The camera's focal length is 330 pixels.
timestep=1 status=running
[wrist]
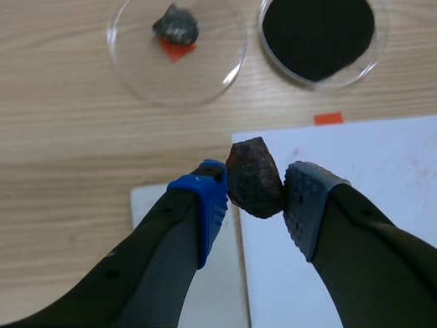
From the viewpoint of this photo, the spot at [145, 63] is 22.9 cm away.
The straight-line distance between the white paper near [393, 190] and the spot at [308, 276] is 8.3 cm.
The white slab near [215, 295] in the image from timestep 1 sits 20.7 cm from the camera.
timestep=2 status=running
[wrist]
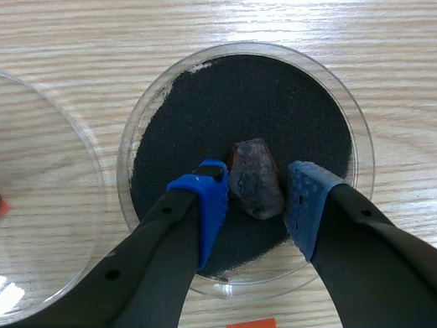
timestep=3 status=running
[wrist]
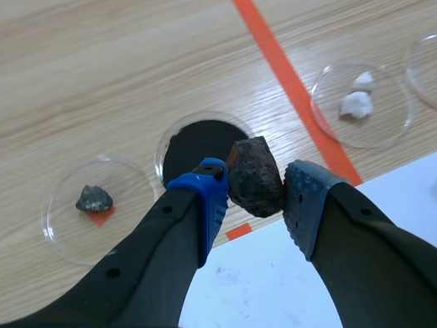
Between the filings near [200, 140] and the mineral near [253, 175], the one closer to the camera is the mineral.
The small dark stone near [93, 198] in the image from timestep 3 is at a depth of 26.0 cm.
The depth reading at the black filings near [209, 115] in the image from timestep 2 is 12.3 cm.
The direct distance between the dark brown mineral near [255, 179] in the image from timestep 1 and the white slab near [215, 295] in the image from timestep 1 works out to 10.5 cm.
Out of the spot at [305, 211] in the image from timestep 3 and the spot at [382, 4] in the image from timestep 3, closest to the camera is the spot at [305, 211] in the image from timestep 3.
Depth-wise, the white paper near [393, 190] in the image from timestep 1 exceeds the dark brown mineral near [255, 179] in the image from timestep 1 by 8.4 cm.
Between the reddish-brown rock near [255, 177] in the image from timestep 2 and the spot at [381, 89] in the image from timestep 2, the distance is 6.0 cm.
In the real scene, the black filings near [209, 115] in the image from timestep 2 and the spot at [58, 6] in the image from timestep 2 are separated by 6.4 cm, point to point.
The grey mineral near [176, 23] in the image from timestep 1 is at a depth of 21.3 cm.
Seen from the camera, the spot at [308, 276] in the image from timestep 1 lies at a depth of 21.3 cm.
